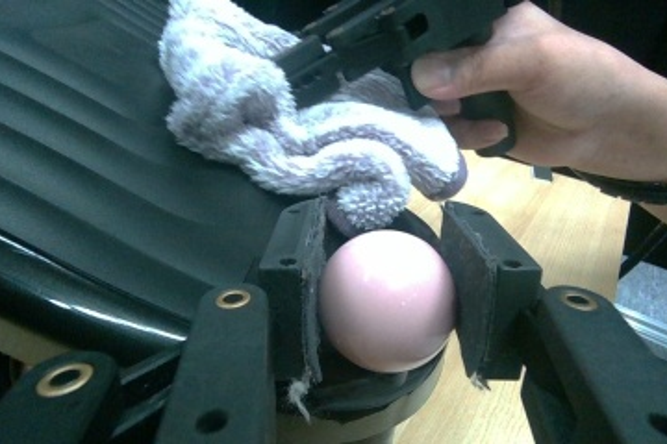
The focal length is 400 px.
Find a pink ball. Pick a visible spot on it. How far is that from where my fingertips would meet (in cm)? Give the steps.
Where the fingertips would meet: pixel (379, 249), depth ≈ 11.4 cm
Pink ball: pixel (388, 302), depth ≈ 8.3 cm
Ahead = object depth - fingertip depth = 8.3 - 11.4 = -3.1 cm
Right of the fingertips ≈ -0.1 cm
Down from the fingertips ≈ 0.9 cm
Total distance = √(ahead² + right² + down²) = √((-3.1)² + (-0.1)² + 0.9²) = 3.2 cm
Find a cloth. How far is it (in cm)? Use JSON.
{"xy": [323, 139], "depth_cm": 16.3}
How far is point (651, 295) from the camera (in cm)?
124.8
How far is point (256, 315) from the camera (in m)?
0.066
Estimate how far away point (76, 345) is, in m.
0.087
